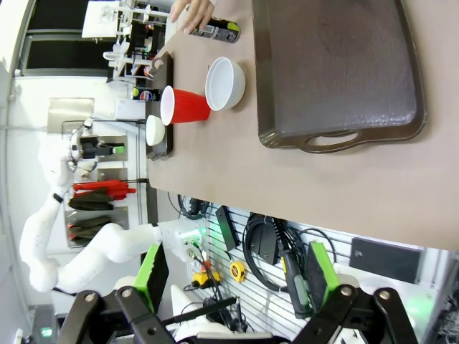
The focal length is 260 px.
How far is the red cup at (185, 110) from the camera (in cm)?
63.7
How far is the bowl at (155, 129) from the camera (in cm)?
94.7
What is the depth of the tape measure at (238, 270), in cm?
85.4
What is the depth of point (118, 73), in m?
3.24
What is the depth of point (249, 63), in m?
0.50
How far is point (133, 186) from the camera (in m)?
4.41
